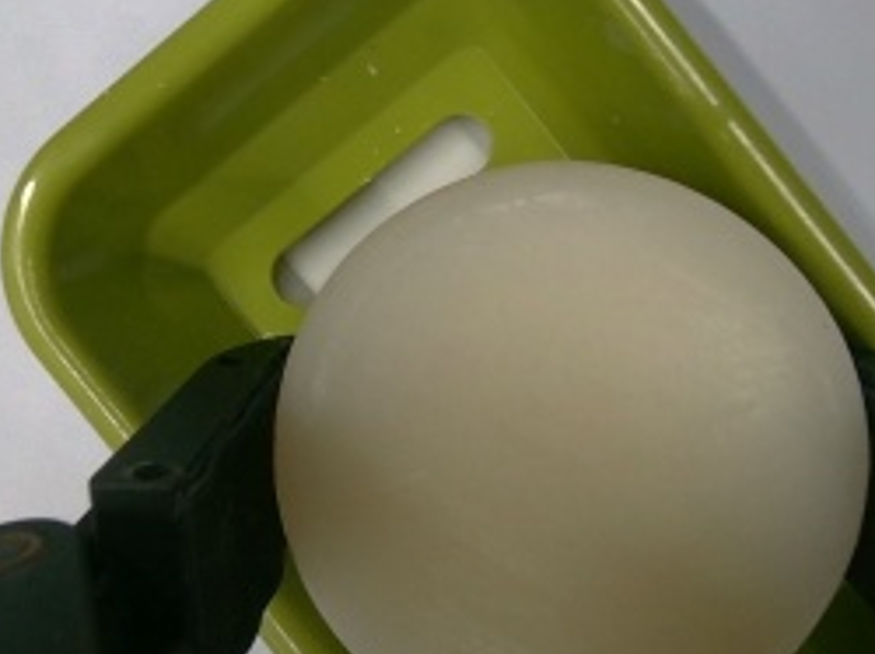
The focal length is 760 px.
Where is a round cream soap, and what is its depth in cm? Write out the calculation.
Position in the image: (568, 459)
Edges: (278, 456), (866, 456)
Apparent size = 866 - 278 = 588 px
Actual size ≈ 6.0 cm
Depth = focal length × actual size / apparent size = 760 × 6.0 / 588 = 7.8 cm
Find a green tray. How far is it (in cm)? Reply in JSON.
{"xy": [414, 19], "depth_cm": 11.2}
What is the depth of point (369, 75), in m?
0.114
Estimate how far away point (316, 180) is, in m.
0.120
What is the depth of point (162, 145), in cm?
10.3
